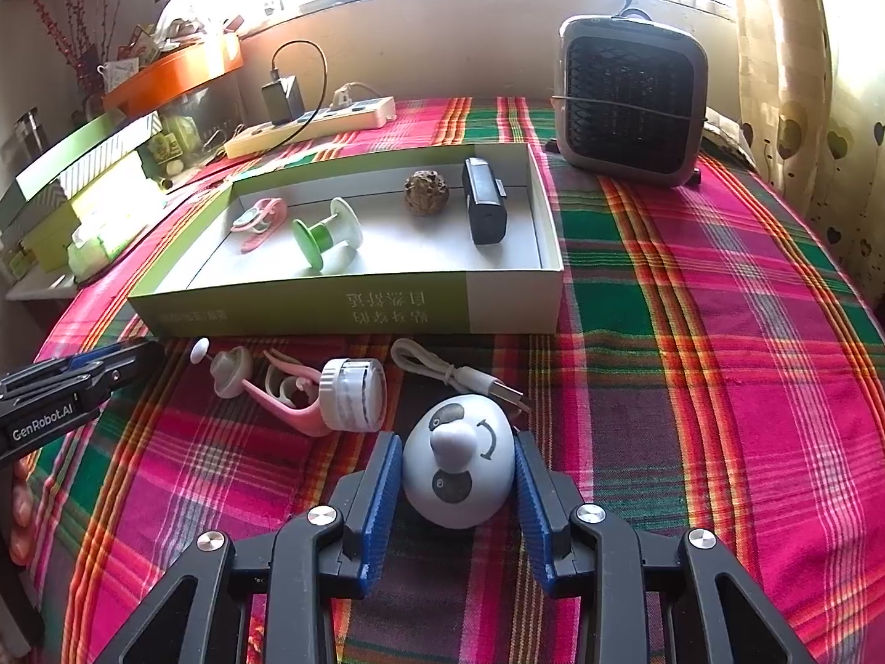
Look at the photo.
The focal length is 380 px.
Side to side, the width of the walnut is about three centimetres.
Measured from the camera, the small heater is twenty centimetres away.
